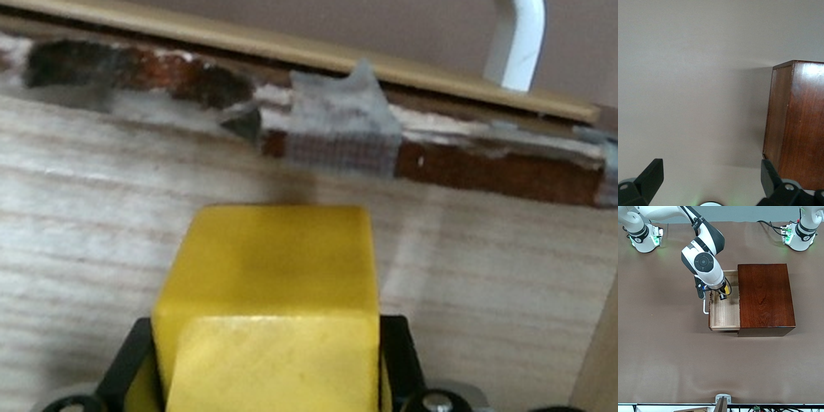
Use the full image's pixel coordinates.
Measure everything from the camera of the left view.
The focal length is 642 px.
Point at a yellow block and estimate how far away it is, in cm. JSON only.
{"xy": [269, 349], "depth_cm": 13.9}
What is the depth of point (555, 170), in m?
0.12
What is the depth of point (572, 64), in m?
0.32
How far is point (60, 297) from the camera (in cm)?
18.2
